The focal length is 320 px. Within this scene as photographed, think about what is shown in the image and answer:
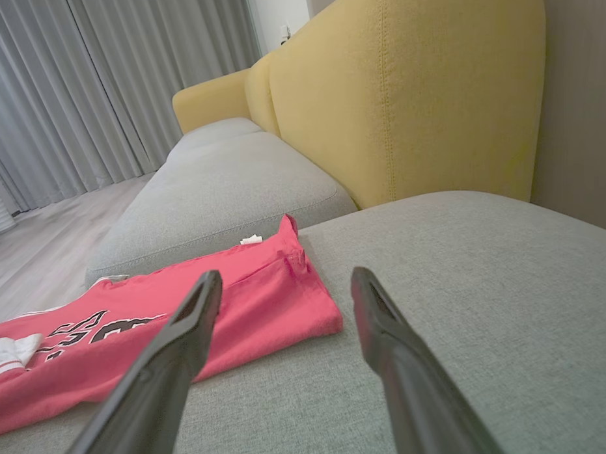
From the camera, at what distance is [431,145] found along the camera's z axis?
542mm

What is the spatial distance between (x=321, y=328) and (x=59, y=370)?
0.189m

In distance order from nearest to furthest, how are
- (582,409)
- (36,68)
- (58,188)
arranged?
1. (582,409)
2. (36,68)
3. (58,188)

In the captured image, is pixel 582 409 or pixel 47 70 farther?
pixel 47 70

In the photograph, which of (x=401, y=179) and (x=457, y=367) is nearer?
(x=457, y=367)

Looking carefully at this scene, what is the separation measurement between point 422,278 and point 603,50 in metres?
0.490

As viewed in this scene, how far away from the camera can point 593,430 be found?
14.7 cm

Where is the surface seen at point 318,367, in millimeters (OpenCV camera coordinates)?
(10, 92, 203)

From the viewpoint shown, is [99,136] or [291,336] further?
[99,136]

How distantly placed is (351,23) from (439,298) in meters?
0.483

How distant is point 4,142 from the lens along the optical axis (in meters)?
2.962

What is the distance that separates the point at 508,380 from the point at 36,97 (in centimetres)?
404.9

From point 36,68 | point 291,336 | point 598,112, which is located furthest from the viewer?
point 36,68

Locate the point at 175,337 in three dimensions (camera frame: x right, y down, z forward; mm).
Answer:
(-32, 27, 76)

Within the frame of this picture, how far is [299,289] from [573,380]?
0.176m

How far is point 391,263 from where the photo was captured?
298 millimetres

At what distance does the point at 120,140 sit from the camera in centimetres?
323.0

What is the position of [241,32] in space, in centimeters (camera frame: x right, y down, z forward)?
(-59.9, -187.0, 319.8)

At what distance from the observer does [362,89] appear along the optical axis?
0.547 m

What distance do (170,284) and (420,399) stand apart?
34.0 centimetres

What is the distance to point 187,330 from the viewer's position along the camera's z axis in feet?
0.257

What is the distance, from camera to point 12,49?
2772 mm

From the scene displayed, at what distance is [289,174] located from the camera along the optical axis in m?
0.735
